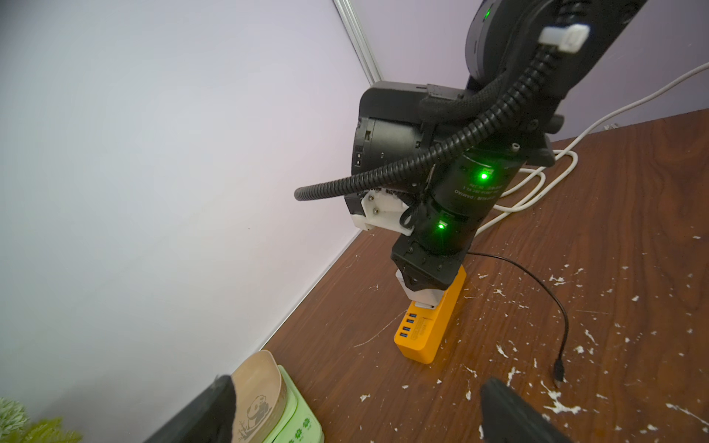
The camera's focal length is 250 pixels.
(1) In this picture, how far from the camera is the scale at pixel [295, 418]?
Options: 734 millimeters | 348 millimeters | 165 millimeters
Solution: 348 millimeters
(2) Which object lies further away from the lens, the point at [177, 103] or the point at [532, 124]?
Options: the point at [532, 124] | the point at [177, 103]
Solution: the point at [177, 103]
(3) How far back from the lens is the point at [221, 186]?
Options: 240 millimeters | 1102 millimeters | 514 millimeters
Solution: 514 millimeters
